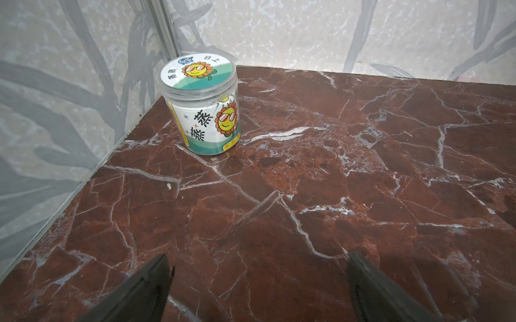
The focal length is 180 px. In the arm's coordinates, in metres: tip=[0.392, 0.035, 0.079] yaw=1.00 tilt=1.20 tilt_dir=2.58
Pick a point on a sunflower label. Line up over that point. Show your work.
Sunflower label: at (204, 110)
Spot straight below the gripper: (258, 287)
Offset right in the picture ~ -0.053 m
Offset up in the picture ~ 0.134 m
Picture right, in the arm's axes = (cos(yaw), sin(yaw)) = (cos(1.00), sin(1.00)) = (0.540, 0.841)
Picture up, in the arm's axes = (-sin(yaw), cos(yaw)) = (-0.841, 0.540)
Move = offset right * picture right + offset up * picture up = -0.053 * (0.540, 0.841) + 0.134 * (-0.841, 0.540) = (-0.141, 0.028) m
Target = tip + move = (0.392, 0.035) + (-0.141, 0.028) = (0.251, 0.063) m
Distance to move = sqrt((-0.141)**2 + 0.028**2) = 0.144 m
Lined up to begin with (within 0.02 m)? 0.144 >= 0.02, so no
